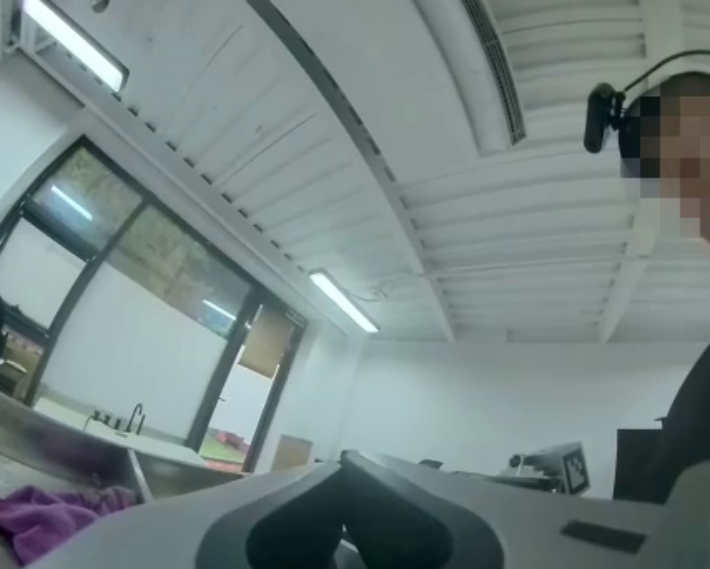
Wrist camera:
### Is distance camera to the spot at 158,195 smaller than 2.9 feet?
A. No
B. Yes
A.

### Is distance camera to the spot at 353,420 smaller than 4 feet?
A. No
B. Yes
A.

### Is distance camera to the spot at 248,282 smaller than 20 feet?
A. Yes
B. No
A.

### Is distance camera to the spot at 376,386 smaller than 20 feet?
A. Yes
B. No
A.

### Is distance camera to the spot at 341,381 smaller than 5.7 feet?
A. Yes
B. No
B.

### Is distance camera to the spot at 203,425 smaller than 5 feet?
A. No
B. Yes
A.

